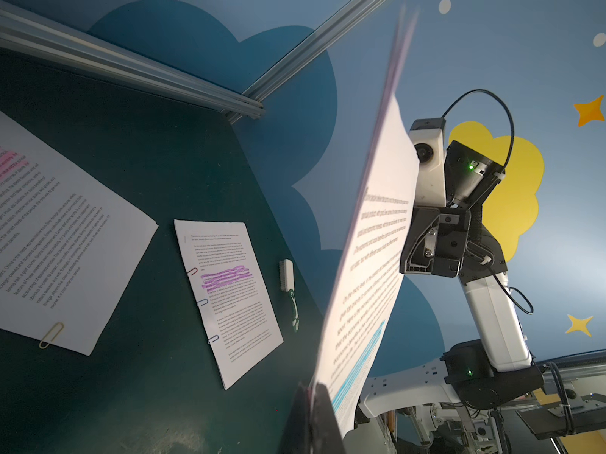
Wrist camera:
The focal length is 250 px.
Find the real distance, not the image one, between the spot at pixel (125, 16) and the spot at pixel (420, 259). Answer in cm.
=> It's about 51.3cm.
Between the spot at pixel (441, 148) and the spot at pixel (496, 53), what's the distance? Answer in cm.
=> Straight line: 52.4cm.
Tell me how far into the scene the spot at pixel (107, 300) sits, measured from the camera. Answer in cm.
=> I'd estimate 33.4cm.
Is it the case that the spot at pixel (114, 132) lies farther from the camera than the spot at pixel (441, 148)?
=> Yes
